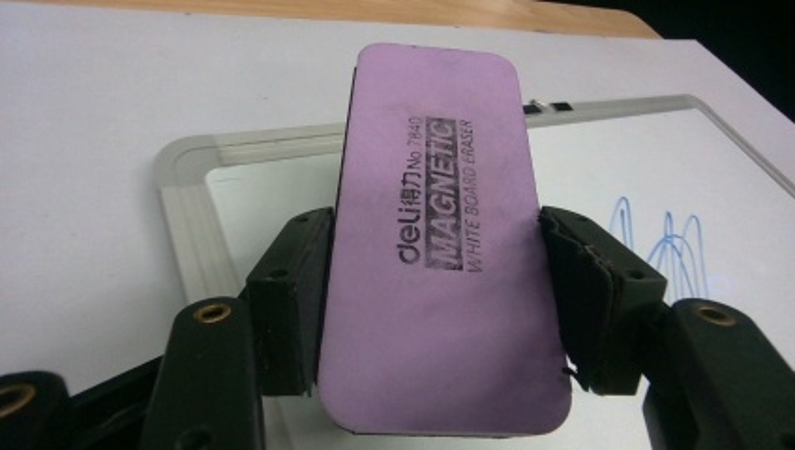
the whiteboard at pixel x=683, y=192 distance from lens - 278 mm.
